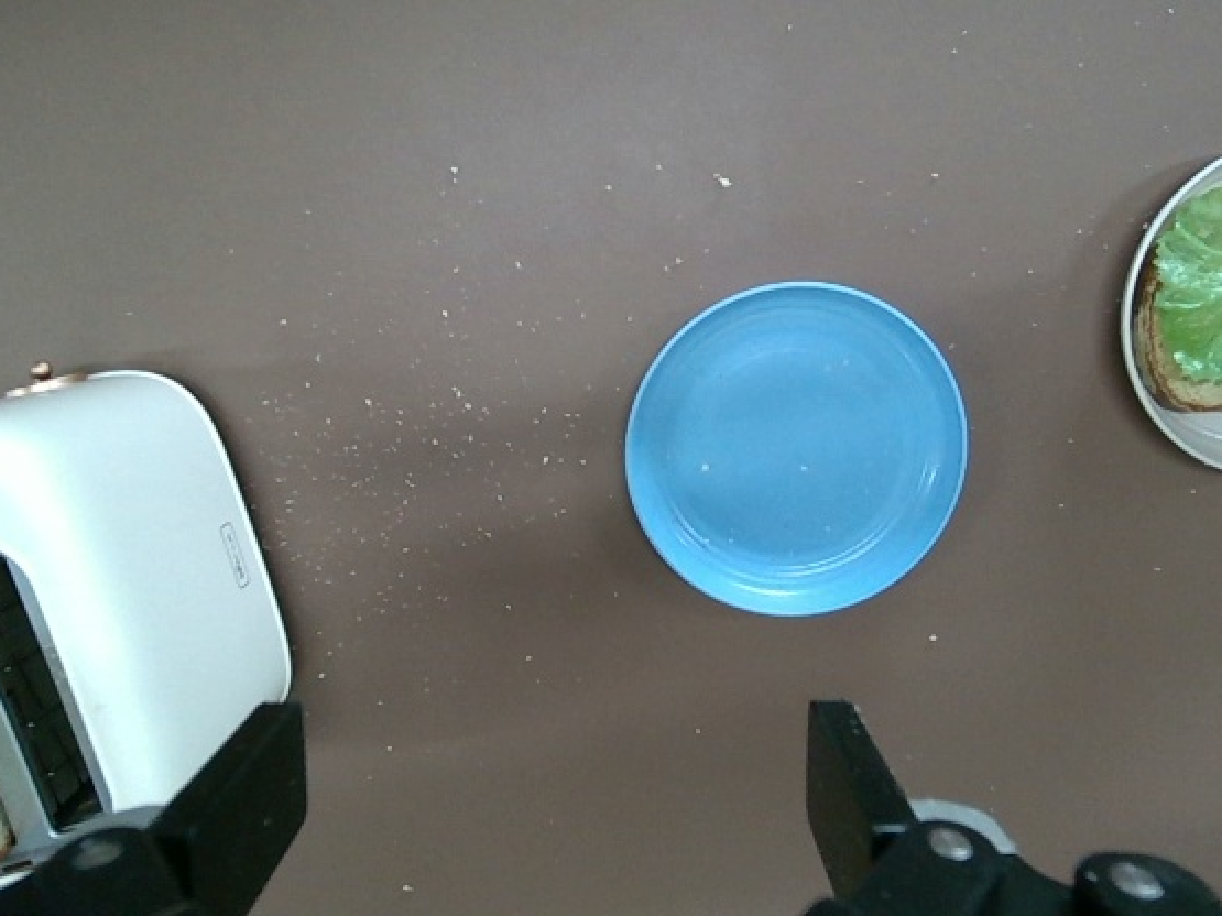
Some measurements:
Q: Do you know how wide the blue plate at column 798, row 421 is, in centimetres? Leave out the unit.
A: 19.8
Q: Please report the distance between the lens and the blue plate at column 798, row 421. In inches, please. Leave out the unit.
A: 20.0
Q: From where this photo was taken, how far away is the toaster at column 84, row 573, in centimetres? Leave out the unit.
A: 36.1
